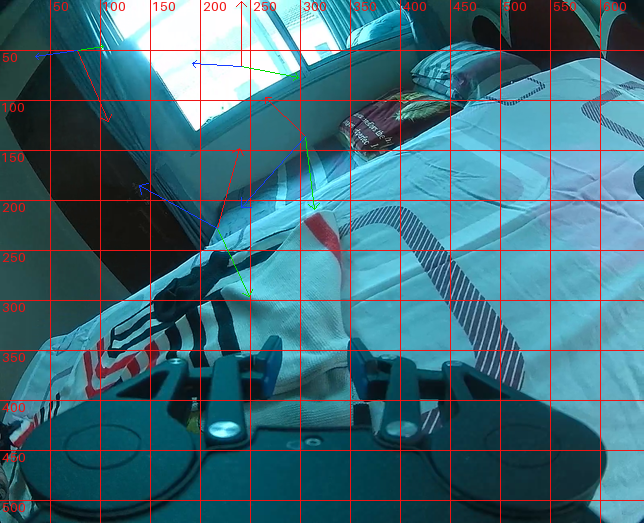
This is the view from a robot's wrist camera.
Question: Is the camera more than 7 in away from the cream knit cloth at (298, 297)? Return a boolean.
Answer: true

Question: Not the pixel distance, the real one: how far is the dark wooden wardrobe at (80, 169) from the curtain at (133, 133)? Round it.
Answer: around 26 in

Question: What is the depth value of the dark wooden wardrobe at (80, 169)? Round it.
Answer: around 64 in

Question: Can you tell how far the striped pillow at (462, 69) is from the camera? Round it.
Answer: around 40 in

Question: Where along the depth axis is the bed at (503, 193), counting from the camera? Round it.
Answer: around 10 in

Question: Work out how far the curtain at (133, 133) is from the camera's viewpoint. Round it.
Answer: around 57 in

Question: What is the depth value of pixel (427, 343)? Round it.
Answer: around 8 in

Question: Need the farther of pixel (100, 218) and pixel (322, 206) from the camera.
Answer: pixel (100, 218)

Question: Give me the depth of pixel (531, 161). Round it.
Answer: around 10 in

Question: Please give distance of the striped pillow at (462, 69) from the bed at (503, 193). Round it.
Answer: around 49 in

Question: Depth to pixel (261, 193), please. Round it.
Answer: around 63 in

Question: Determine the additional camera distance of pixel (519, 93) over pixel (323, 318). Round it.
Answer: around 4 in

